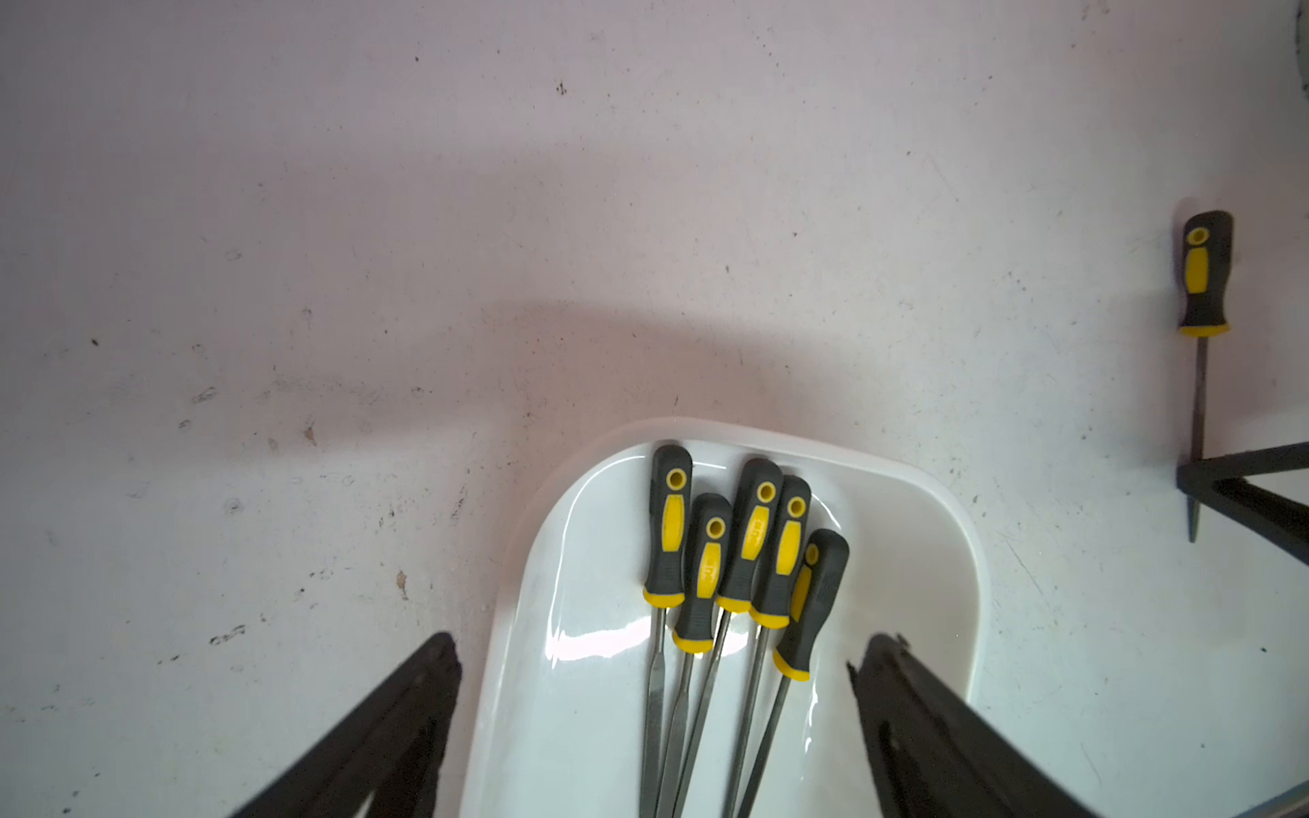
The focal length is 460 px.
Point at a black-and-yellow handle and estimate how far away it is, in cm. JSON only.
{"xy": [670, 472], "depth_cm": 18.1}
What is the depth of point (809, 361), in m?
0.212
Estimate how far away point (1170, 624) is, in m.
0.265
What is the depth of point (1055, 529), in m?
0.245
